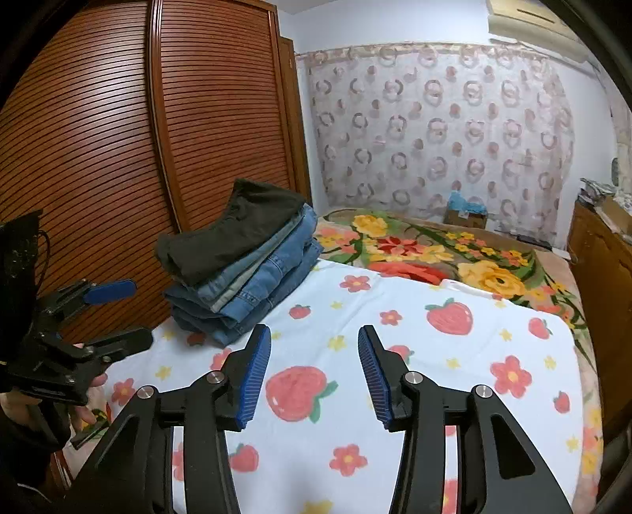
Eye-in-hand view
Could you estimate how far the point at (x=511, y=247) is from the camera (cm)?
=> 98 cm
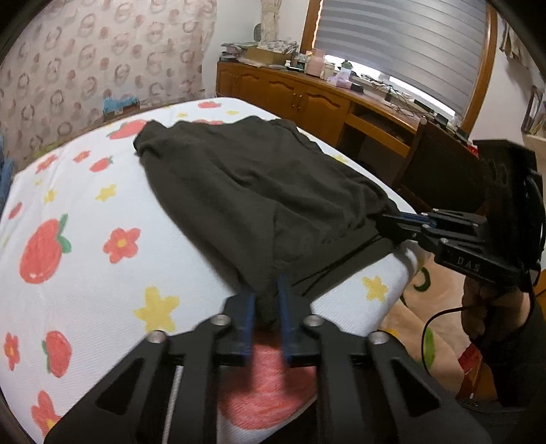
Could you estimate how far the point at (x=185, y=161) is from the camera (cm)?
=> 19 cm
